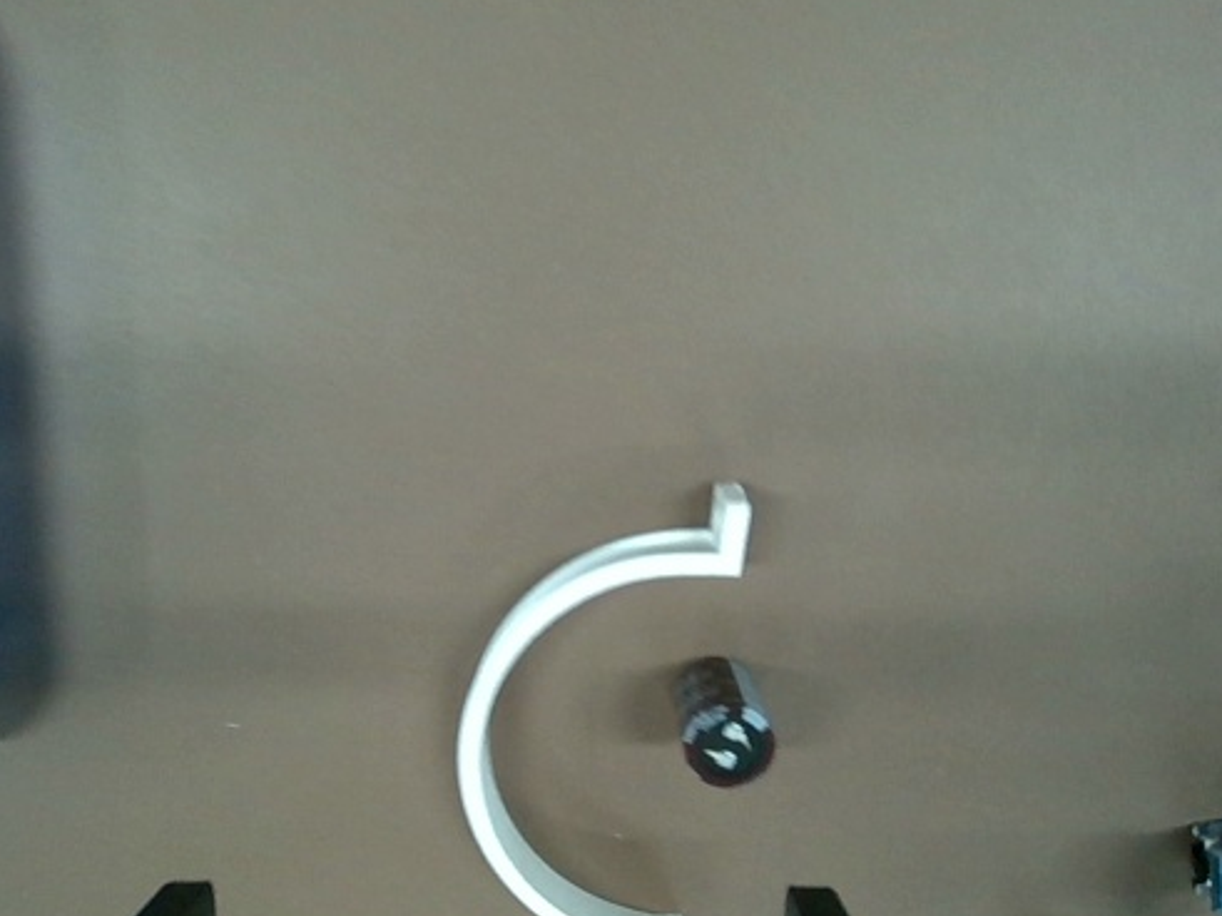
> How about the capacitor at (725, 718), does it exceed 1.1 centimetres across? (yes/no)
yes
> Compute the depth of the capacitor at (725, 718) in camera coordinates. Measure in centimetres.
approximately 30.9 centimetres
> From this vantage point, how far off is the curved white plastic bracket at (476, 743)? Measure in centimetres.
approximately 33.8 centimetres
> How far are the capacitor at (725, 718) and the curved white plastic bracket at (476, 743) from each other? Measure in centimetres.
approximately 8.8 centimetres
